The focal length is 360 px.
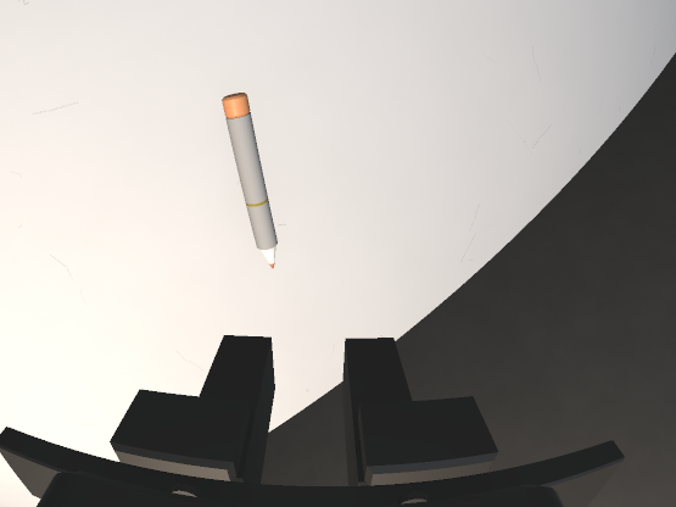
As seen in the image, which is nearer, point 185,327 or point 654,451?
point 185,327

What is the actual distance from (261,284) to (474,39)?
0.613 ft

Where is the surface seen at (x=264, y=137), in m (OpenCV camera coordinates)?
(-0.034, -0.054, 0.161)

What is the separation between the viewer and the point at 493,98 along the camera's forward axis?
19.4 centimetres

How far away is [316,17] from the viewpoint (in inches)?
5.47

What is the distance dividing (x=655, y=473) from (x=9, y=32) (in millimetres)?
714

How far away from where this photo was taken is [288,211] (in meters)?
0.186

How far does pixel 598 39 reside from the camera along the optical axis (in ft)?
0.649

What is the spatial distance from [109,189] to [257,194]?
72 millimetres

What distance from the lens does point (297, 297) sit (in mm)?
219

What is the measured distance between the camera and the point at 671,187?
0.478 m

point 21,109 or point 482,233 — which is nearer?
point 21,109

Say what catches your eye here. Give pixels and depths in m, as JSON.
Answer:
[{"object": "marker", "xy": [250, 172], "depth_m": 0.156}]

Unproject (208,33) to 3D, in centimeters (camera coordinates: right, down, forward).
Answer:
(-5.3, -9.3, 12.7)

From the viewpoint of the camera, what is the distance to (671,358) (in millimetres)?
357

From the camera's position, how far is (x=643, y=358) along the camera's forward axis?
388 millimetres

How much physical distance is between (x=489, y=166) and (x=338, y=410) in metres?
0.569

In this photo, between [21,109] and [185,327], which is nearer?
[21,109]
